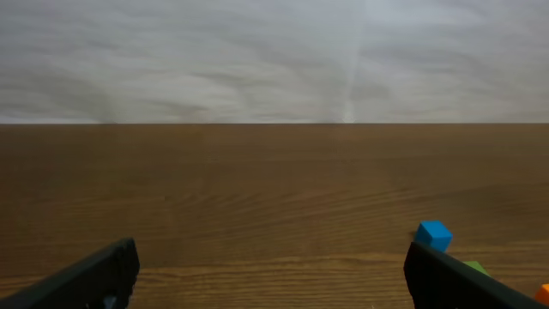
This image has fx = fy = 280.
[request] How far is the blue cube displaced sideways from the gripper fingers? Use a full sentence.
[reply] The lateral shift required before the jaws line up with the blue cube is 179 mm to the right.
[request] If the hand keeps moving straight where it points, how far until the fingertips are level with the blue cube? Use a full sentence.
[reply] For the fingertips to be even with the blue cube, the arm must advance 185 mm.
